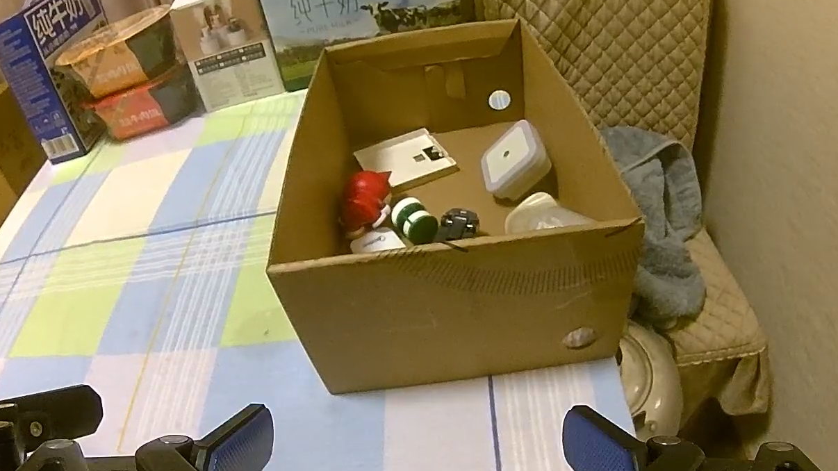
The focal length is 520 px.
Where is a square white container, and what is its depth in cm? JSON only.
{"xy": [514, 165], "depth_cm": 45.1}
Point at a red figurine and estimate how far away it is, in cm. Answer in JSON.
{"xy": [366, 203], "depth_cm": 45.2}
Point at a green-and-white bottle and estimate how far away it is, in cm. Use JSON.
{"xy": [413, 221], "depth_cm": 44.0}
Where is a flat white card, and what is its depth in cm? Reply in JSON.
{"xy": [406, 156], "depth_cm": 55.3}
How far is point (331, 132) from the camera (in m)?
0.497
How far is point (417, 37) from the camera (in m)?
0.491
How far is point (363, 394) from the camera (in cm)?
36.9
